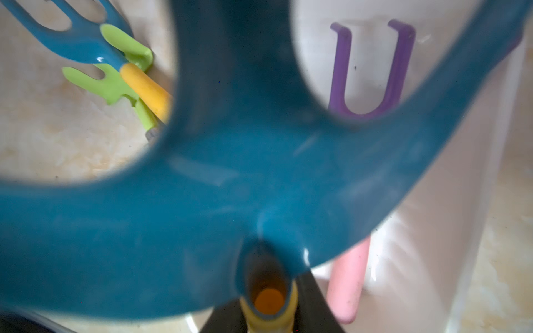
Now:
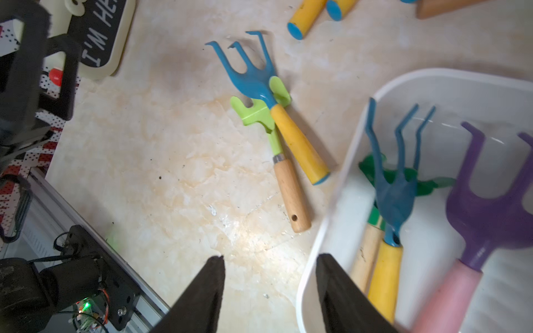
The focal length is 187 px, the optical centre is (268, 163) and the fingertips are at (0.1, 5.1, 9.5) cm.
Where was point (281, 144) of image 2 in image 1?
[151, 116]
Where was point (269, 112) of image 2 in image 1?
[121, 78]
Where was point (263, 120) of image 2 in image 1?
[127, 92]
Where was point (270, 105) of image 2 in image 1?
[117, 67]
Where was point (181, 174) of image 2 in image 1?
[58, 186]
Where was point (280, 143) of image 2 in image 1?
[148, 114]
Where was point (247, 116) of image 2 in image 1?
[108, 92]
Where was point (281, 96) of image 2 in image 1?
[136, 54]
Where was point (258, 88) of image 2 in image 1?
[93, 48]
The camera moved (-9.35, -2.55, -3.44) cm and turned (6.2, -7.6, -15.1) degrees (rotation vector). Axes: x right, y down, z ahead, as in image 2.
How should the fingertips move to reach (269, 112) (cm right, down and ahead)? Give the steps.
Match in image 1: (121, 78)
Lens distortion: small
With the camera's turn undone = (121, 78) rotated by (-6.2, 7.6, 15.1) degrees = (184, 79)
Disparity in x = 184 - 269 = -85 px
Pixels from centre = 184 - 268 = -84 px
Depth = (focal length * move right - pixels from centre * move ahead) / disparity = (187 * (-9.35) - (-84) * (-3.44)) / (-85) = (-1748.45 - 288.96) / (-85) = -2037.41 / (-85) = 24.0 cm
Right of the camera: about 0.2 cm
Down from the camera: about -6.1 cm
Offset = (right, down, depth) - fingertips = (0.2, -6.1, 24.0) - (0.1, 5.1, 9.5) = (0.1, -11.2, 14.5) cm
If I closed now, would that point be between the fingertips? no
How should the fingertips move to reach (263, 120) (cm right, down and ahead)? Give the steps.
Match in image 1: (127, 92)
Lens distortion: small
With the camera's turn undone = (127, 92) rotated by (-6.2, 7.6, 15.1) degrees = (184, 92)
Disparity in x = 184 - 263 = -79 px
Pixels from centre = 184 - 268 = -84 px
Depth = (focal length * move right - pixels from centre * move ahead) / disparity = (187 * (-9.35) - (-84) * (-3.44)) / (-79) = (-1748.45 - 288.96) / (-79) = -2037.41 / (-79) = 25.8 cm
Right of the camera: about -0.6 cm
Down from the camera: about -5.6 cm
Offset = (right, down, depth) - fingertips = (-0.6, -5.6, 25.8) - (0.1, 5.1, 9.5) = (-0.7, -10.7, 16.3) cm
If I closed now, would that point be between the fingertips? no
